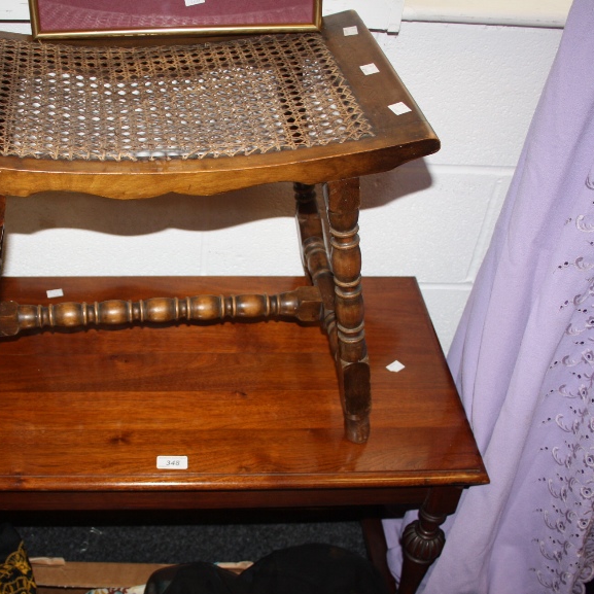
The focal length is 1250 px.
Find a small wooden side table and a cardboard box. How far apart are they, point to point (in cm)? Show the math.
Small wooden side table: at (147, 421), depth ≈ 141.9 cm
Cardboard box: at (92, 577), depth ≈ 163.6 cm
Offset in the image plane ≈ 23.1 cm
Depth offset = 163.6 − 141.9 = 21.7 cm
Distance = √(offset in the image plane² + depth offset²) = √(23.1² + 21.7²) = 31.7 cm
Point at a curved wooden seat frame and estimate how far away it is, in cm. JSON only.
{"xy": [160, 177], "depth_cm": 114.8}
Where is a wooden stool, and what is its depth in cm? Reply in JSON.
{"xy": [155, 152], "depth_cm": 116.9}
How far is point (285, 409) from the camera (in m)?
1.438
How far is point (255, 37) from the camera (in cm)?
137.2
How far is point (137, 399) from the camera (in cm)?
144.5
